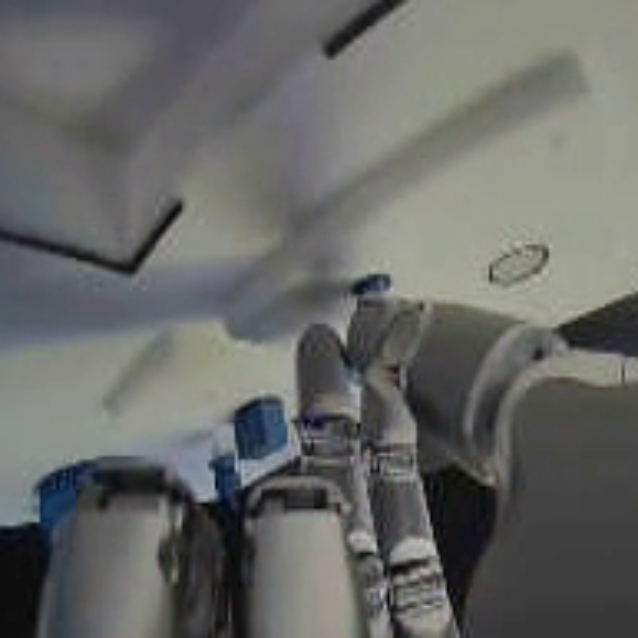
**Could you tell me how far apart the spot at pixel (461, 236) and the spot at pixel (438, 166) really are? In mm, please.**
Straight line: 29 mm.

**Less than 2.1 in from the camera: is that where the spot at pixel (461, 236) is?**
no

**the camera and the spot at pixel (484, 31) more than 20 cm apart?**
no

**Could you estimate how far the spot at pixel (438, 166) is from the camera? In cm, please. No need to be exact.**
11 cm, roughly.

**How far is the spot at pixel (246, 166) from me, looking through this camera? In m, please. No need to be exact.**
The camera is 0.10 m from the spot at pixel (246, 166).

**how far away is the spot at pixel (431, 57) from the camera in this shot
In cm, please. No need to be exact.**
Looks like 8 cm.

